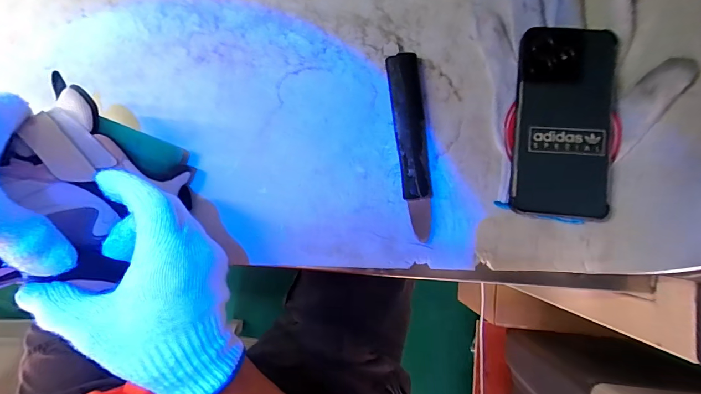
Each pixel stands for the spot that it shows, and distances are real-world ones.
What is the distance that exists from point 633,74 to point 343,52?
0.828ft

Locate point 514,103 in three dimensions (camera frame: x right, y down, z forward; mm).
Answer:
(145, -83, 335)

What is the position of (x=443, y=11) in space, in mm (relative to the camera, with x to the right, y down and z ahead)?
(86, -171, 346)

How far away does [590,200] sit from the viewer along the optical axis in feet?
1.034

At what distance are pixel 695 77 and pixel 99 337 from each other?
1.510ft

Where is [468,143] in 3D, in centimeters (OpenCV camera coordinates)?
(10.7, -4.9, 34.3)

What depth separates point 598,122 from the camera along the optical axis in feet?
1.036

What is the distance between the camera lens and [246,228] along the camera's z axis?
0.344 metres

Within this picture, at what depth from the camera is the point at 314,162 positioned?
34.5cm

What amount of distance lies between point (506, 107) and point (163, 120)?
1.033 ft

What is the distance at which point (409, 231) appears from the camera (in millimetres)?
338

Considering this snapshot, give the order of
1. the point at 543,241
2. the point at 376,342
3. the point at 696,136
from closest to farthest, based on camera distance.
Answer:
the point at 696,136 → the point at 543,241 → the point at 376,342

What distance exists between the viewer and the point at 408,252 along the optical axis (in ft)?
1.118

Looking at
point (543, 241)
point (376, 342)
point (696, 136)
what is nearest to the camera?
point (696, 136)

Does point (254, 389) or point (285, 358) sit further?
point (285, 358)

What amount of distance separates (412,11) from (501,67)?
97mm

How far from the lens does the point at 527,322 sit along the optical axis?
74.2 centimetres

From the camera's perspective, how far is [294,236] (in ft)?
1.124

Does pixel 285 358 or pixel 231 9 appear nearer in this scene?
pixel 231 9

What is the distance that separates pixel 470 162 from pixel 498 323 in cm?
58.2

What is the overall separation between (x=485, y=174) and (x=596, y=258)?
11.4 centimetres

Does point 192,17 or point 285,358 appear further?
point 285,358

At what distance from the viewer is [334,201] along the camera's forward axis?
1.122 feet
